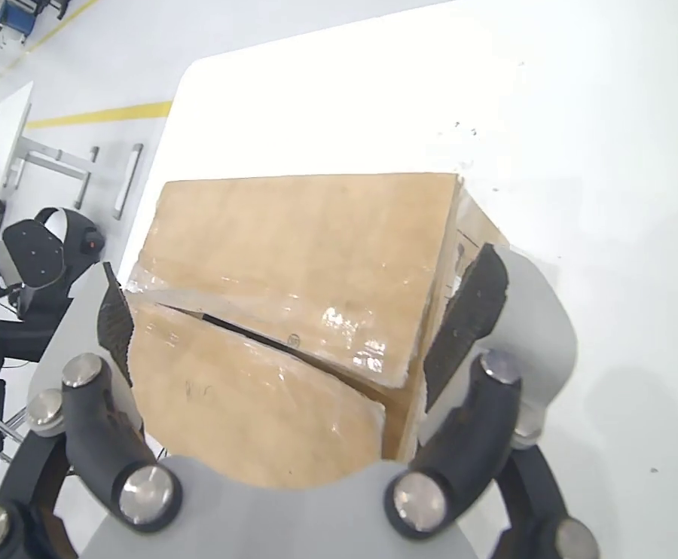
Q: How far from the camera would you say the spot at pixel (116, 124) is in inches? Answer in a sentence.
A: The depth is 85.0 in.
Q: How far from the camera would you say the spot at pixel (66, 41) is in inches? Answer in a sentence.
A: The depth is 122.8 in.
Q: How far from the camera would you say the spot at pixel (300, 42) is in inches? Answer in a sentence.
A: The depth is 20.4 in.
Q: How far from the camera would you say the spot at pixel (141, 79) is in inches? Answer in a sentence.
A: The depth is 81.9 in.
